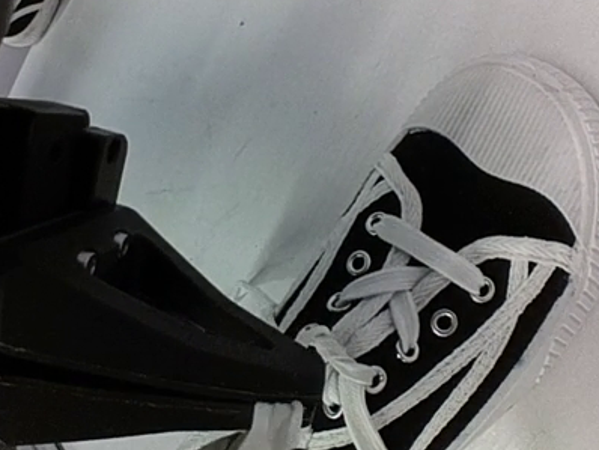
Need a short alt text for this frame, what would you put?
Black gripper at a laced sneaker
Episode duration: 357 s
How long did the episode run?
The episode ran for 357 s.
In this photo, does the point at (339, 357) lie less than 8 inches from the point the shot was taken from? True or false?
True
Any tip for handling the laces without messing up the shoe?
Pull the laces gently and keep the shoe steady so it doesn't slide or tip.
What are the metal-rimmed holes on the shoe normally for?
They're eyelets that the laces are threaded through to tighten the shoe.
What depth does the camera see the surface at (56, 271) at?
3.9 inches
